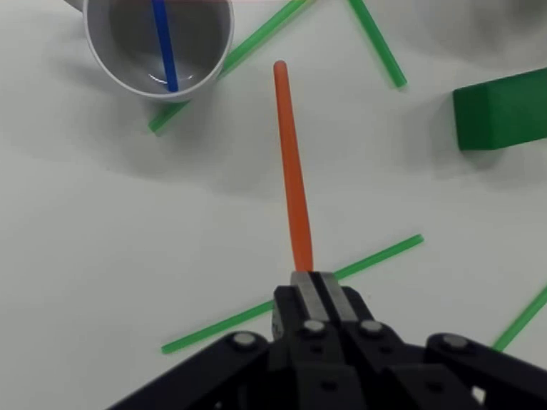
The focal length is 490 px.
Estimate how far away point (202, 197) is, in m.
0.42
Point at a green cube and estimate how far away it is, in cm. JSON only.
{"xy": [504, 105], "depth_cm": 35.7}
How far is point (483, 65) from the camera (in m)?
0.40
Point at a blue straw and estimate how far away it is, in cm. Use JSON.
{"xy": [171, 70], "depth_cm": 37.4}
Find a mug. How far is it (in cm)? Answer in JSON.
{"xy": [120, 29], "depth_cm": 36.6}
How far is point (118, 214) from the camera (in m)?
0.42
